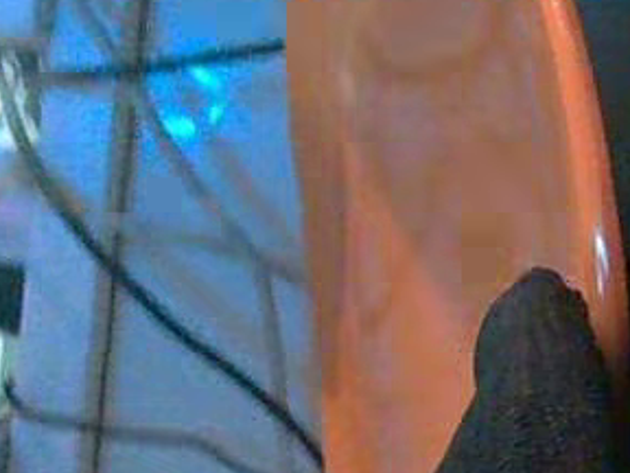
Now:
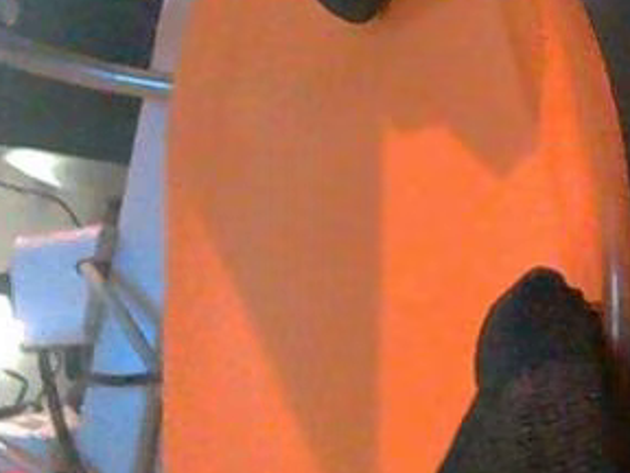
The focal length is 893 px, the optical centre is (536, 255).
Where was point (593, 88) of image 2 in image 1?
moved
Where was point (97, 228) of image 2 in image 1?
out of view
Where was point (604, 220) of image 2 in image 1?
moved
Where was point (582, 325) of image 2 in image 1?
on the gripper
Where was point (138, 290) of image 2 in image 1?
out of view
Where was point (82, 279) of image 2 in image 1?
out of view
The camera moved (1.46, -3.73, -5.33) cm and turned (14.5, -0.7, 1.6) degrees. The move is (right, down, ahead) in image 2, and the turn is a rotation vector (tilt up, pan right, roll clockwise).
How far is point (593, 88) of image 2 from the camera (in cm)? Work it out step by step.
Same point in image 1: it moved, so can't triangulate
Depth by eye ≈ 9.8 cm
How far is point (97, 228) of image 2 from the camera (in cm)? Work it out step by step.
Same point in image 1: out of view, so can't triangulate
Depth by eye ≈ 50.3 cm
